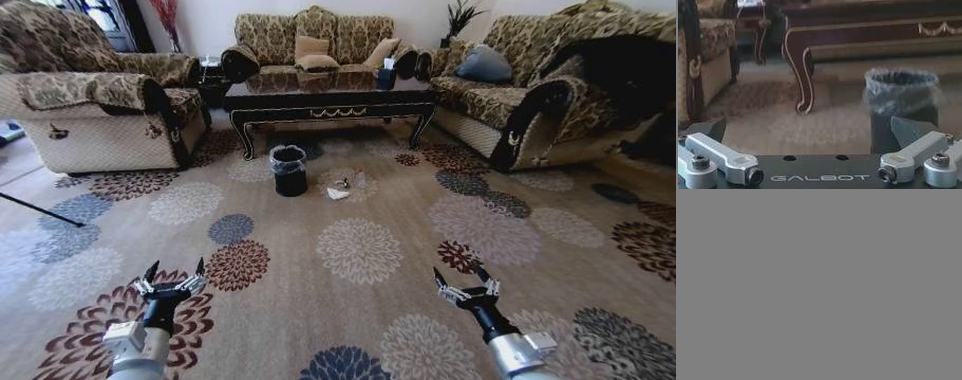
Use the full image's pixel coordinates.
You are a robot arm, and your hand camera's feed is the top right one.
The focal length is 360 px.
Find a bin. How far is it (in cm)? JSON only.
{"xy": [901, 103], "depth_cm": 108.9}
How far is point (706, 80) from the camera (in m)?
1.823
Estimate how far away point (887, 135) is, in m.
1.126
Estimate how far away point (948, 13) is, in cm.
161.3
